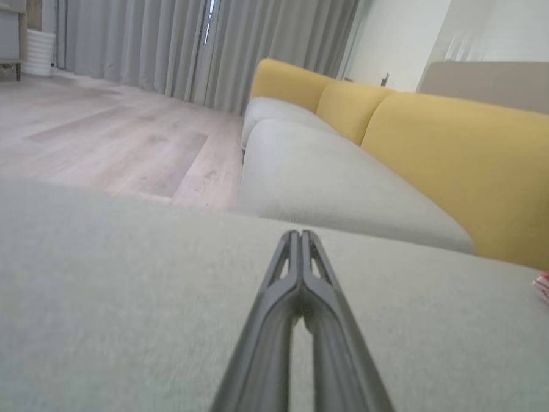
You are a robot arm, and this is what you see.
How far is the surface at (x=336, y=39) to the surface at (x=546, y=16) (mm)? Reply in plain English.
From the surface at (x=336, y=39) to the surface at (x=546, y=16) it is 2364 millimetres.

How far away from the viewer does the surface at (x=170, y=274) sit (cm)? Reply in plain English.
Relative to the camera, the surface at (x=170, y=274) sits at a depth of 26.3 centimetres.

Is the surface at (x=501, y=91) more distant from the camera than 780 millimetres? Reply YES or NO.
YES

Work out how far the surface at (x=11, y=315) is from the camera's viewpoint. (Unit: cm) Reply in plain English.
From where the picture was taken, the surface at (x=11, y=315) is about 19.6 centimetres away.

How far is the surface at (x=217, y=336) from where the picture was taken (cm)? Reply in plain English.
From the lens, the surface at (x=217, y=336) is about 21.4 centimetres away.

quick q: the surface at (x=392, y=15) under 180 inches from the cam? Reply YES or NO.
YES

